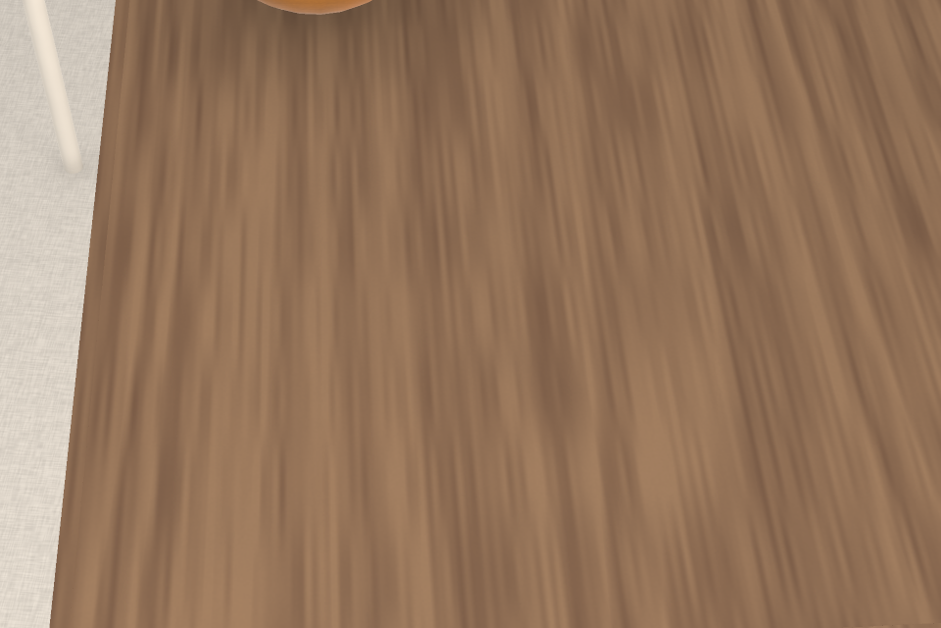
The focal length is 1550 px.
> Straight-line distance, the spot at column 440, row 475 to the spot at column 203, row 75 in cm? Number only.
14.2
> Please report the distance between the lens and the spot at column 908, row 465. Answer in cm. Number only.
35.2
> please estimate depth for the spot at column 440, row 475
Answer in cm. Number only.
34.6
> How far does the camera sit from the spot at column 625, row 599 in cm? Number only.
32.9
